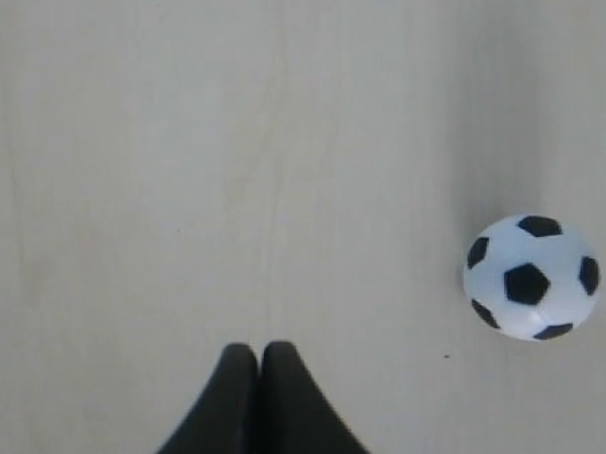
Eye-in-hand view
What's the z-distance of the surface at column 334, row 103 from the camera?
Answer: 19.8 centimetres.
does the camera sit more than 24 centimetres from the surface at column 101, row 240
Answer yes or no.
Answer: No.
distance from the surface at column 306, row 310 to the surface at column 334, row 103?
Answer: 6.2 centimetres.
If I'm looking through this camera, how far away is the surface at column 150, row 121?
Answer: 18.7 centimetres.
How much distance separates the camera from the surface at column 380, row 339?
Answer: 20.0 centimetres.
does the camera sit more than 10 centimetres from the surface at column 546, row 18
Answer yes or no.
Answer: Yes.
